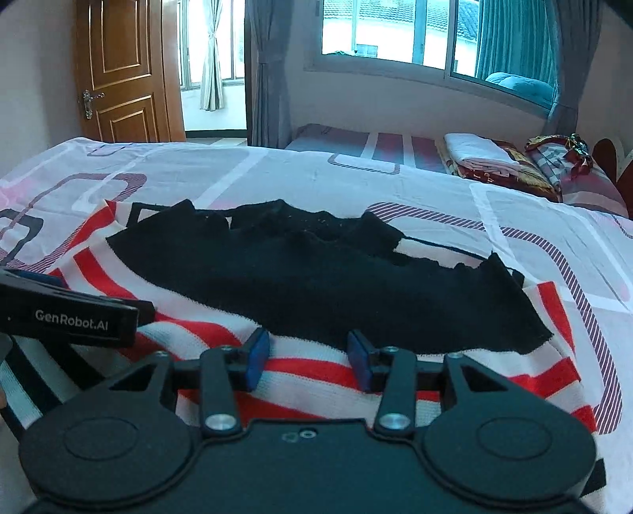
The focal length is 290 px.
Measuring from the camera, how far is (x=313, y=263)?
0.725ft

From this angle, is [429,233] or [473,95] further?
[473,95]

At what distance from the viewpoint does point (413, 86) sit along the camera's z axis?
4.635ft

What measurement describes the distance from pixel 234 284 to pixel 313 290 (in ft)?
0.174

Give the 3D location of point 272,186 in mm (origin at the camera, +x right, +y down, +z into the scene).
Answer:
(-46, -99, 345)

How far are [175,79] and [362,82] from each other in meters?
1.505

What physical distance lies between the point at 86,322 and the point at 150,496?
11.3 cm

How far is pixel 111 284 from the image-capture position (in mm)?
195

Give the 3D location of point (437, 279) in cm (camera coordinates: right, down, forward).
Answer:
(9.5, 0.8, 20.8)

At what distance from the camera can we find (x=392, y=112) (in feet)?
5.060

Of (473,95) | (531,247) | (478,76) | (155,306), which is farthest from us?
(478,76)

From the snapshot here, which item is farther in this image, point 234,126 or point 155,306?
point 234,126

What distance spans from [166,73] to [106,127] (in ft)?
2.329

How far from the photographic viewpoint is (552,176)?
0.993 metres

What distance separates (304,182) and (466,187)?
23.4cm

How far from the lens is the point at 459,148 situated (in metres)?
1.125

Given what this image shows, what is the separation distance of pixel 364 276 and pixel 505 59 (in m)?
3.363

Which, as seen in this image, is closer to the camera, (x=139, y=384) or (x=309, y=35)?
(x=139, y=384)

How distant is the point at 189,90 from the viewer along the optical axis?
2.990 m

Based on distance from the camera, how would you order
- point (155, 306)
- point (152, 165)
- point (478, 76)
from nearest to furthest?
1. point (155, 306)
2. point (152, 165)
3. point (478, 76)

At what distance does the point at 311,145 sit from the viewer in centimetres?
138.8

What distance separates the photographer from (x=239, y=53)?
9.073 ft

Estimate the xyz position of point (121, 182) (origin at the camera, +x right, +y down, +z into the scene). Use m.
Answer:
(-0.296, -0.135, 0.378)
